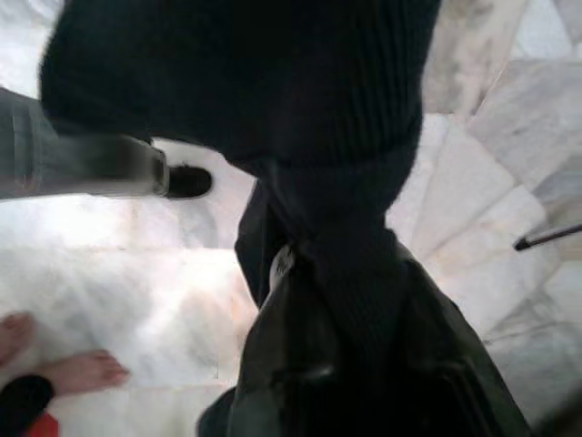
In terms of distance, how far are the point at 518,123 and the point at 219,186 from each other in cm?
71.6

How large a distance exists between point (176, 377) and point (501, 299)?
31.02 inches

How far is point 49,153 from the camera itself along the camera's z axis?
0.292m

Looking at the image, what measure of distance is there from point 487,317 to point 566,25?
72.1 cm

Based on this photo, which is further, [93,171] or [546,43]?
[546,43]

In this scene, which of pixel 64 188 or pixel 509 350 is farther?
pixel 509 350

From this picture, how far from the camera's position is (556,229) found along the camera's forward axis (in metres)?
0.892

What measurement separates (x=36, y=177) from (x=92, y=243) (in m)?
0.524

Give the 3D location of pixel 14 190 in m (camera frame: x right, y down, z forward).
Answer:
(-0.214, -0.019, 0.282)

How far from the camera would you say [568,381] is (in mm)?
924

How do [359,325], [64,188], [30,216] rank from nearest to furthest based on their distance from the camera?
1. [359,325]
2. [64,188]
3. [30,216]

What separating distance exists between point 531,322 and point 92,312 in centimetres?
103.2

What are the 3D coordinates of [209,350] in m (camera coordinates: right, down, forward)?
(-0.179, 0.300, 0.808)

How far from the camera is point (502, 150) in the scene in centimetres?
86.2

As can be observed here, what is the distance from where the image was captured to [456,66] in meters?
0.835

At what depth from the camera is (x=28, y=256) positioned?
2.475 ft

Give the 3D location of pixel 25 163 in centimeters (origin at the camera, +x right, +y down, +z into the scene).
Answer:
(-20.0, -3.9, 27.5)

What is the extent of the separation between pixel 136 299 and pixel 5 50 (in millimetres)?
563

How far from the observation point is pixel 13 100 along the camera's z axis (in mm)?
264

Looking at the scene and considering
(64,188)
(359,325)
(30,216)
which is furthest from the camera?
(30,216)

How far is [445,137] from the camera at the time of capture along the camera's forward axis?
2.754 ft

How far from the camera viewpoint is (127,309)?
78.3cm

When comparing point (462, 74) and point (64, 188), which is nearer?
point (64, 188)
